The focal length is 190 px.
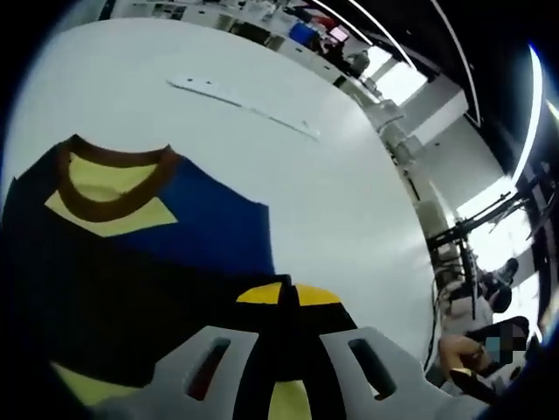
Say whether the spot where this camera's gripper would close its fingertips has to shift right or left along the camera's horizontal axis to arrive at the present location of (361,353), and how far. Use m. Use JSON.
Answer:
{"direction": "right", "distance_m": 0.031}

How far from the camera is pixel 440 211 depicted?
1.402 m

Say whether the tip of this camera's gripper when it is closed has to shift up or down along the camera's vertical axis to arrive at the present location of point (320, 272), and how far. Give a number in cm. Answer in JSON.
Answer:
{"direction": "down", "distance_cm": 2.4}

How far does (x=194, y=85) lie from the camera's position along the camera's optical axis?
22.6 centimetres

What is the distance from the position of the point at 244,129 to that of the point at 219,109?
0.167 ft

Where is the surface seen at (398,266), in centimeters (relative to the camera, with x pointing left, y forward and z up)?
(-21.9, 30.1, -11.9)

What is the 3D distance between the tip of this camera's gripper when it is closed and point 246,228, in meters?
0.062

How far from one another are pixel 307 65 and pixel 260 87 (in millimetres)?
1919

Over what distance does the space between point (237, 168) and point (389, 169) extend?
0.552 metres

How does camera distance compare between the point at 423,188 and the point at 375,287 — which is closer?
the point at 375,287

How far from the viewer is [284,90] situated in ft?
1.278

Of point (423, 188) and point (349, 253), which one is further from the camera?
point (423, 188)

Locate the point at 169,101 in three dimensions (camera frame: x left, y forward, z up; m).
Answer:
(0.159, 0.185, 0.141)

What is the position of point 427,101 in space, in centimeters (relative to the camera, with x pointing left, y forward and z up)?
(-303.0, 264.5, 223.3)

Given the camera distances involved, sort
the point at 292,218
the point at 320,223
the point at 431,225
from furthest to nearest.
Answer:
the point at 431,225, the point at 320,223, the point at 292,218

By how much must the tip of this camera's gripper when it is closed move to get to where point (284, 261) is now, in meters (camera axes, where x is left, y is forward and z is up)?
(0.000, 0.053, -0.004)

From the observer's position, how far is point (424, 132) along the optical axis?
296.7 centimetres

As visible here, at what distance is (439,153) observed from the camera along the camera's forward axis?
10.744ft

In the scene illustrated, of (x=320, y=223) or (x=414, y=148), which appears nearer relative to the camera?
(x=320, y=223)

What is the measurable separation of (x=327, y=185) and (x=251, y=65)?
389 mm

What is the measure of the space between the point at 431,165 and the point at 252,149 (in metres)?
4.948

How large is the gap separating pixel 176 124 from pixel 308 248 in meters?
0.214

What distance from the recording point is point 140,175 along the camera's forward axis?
0.416 ft

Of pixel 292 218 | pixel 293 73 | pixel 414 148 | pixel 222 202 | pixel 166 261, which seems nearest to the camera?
pixel 166 261

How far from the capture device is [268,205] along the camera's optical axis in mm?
200

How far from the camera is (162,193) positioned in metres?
0.134

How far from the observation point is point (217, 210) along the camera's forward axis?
15.9 centimetres
